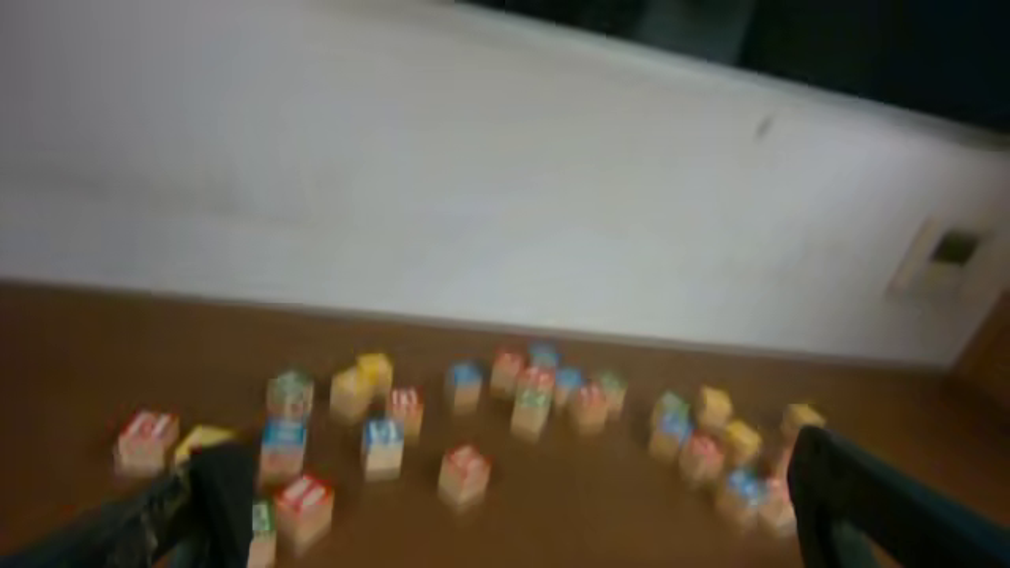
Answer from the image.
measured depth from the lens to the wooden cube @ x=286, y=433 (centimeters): 41.6
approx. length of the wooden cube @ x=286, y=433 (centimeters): 4.8
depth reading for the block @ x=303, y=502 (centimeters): 36.1
